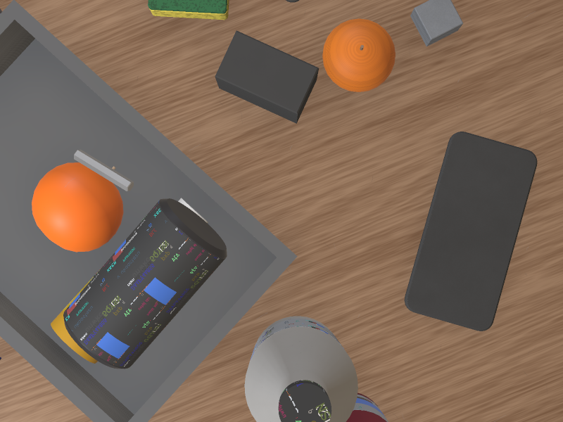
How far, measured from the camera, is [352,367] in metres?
0.724

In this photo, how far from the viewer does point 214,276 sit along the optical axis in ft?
2.992

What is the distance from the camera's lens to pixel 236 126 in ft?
3.022

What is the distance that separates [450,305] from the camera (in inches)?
35.66

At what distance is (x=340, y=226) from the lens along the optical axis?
0.917 meters

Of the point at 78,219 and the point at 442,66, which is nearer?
the point at 78,219

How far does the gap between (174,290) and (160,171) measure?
0.154m

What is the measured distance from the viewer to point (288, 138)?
92.1cm

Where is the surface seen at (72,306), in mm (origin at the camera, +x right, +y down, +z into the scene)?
(-157, 72, 815)

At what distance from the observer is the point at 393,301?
2.999 feet

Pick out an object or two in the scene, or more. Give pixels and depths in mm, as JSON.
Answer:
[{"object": "block", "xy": [435, 20], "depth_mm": 895}, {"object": "bottle", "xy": [300, 374], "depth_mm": 658}]

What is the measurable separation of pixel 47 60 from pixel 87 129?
0.068 meters

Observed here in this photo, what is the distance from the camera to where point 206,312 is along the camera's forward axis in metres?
0.911

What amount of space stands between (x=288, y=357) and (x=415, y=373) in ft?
0.807

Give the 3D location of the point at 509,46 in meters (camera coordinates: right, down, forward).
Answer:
(0.194, -0.140, 0.924)

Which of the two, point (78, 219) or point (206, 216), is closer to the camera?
point (78, 219)

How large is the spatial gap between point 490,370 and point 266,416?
27.9cm

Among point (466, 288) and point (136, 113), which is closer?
point (136, 113)
